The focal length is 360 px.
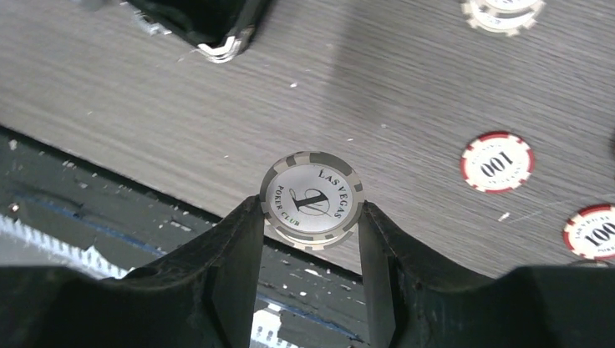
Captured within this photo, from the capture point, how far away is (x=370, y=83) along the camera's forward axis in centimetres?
21.1

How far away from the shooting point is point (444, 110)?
8.15 inches

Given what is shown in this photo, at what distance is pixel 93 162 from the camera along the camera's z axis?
12.15 inches

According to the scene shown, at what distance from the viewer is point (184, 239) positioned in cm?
32.3

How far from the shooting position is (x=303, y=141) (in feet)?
0.80

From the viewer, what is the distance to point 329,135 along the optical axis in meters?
0.23

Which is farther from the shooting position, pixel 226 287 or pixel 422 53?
pixel 422 53

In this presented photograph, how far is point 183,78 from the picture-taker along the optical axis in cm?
24.4

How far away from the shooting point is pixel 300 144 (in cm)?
24.5

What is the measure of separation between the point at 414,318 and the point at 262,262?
0.26 m

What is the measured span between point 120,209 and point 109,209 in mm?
14

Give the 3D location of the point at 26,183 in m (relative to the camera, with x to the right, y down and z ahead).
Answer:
(-0.263, 0.008, 0.343)

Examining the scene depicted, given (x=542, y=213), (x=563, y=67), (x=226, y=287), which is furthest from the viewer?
(x=542, y=213)

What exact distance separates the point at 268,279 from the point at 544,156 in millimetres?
231

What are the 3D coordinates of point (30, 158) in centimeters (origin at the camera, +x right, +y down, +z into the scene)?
(-24.5, -1.4, 32.4)

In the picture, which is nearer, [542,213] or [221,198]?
[542,213]

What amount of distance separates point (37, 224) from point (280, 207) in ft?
1.14

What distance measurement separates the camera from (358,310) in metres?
0.31

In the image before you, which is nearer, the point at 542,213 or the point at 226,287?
the point at 226,287

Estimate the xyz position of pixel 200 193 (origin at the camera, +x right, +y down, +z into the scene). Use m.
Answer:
(-0.085, 0.015, 0.292)

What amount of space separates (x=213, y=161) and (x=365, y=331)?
0.643ft

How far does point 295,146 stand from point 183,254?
0.542 feet

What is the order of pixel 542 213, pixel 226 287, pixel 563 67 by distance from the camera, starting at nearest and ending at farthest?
pixel 226 287 < pixel 563 67 < pixel 542 213
